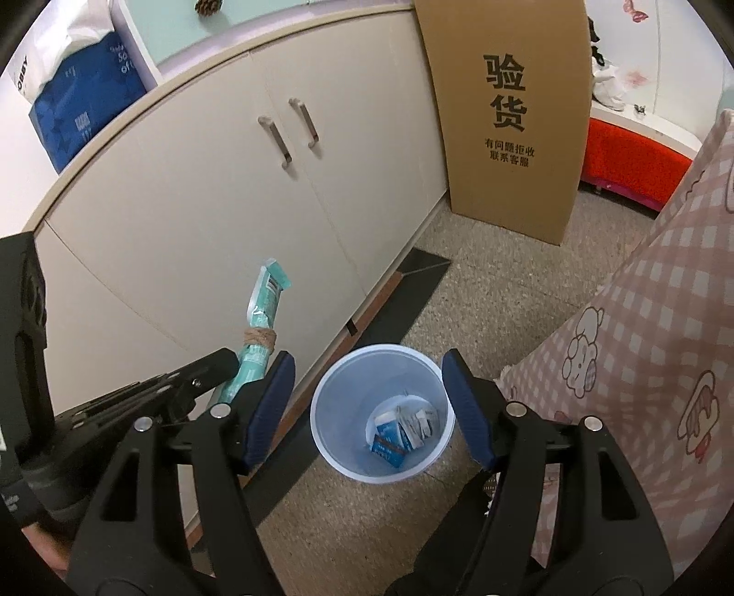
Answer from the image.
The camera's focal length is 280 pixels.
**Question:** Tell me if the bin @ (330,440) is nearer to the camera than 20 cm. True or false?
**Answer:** false

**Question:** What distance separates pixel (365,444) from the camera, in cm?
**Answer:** about 59.4 cm

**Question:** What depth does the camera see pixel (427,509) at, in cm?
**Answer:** about 48.7 cm

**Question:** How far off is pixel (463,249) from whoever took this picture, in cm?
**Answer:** about 90.9 cm

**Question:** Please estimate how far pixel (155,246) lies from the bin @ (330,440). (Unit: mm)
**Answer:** about 441 mm

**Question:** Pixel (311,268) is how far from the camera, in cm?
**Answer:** about 59.4 cm

